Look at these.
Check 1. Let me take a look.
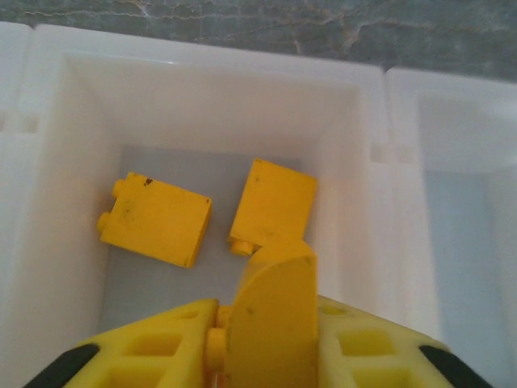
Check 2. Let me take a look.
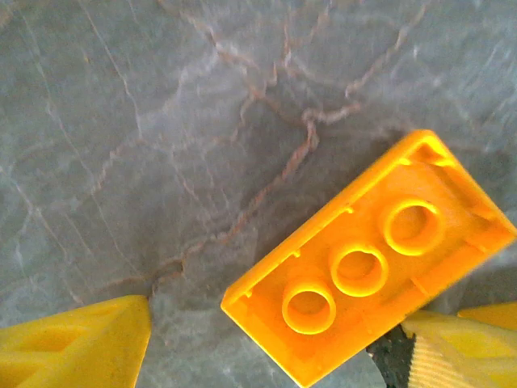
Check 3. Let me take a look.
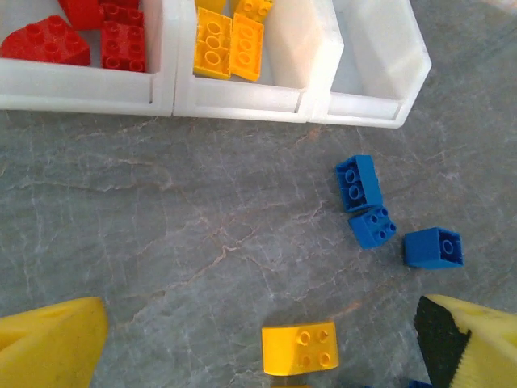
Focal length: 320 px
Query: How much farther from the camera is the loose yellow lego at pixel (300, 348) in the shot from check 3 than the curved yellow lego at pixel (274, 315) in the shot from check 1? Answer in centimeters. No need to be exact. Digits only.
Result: 17
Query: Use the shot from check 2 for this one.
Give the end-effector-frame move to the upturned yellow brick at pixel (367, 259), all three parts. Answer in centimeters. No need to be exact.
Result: right 3, up 2, back 1
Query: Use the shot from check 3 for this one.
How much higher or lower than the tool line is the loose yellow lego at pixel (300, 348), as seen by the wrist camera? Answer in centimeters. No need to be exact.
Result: down 13
